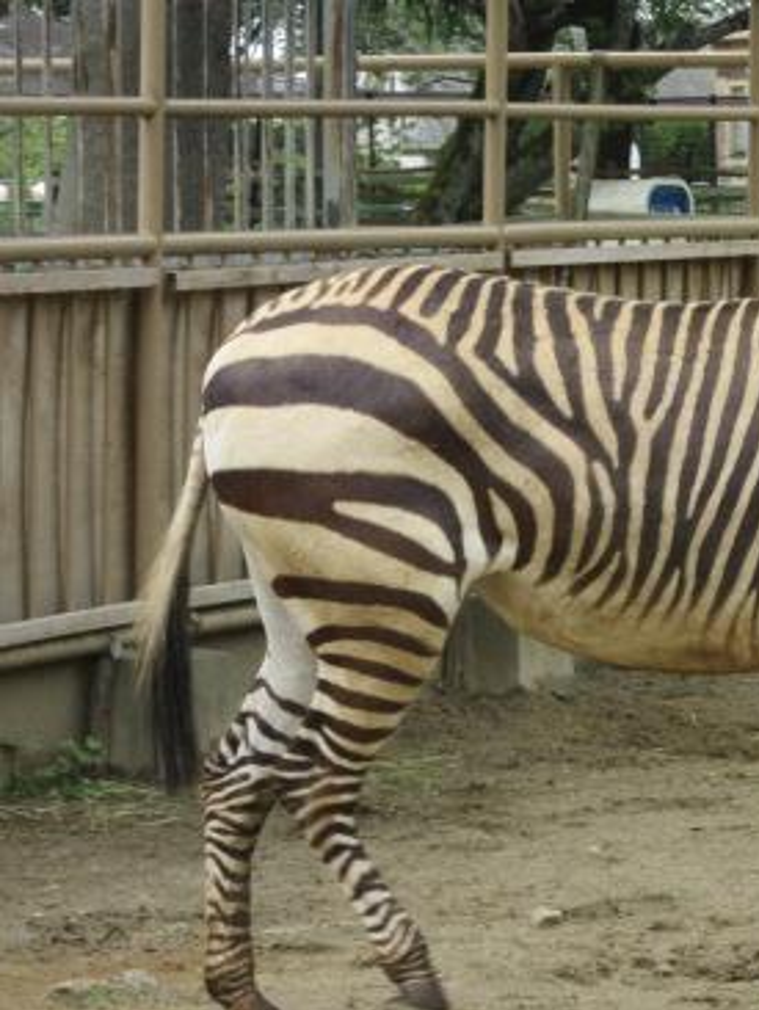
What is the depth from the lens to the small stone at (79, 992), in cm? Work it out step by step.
Opposite edges: (51, 990), (101, 990)
Actual span across the view ≈ 11.0 cm
Apparent span = 101 - 51 = 50 px
Focal length ≈ 5490 px
Depth = focal length * actual span / apparent span = 5490 * 11.0 / 50 = 1207.8 cm
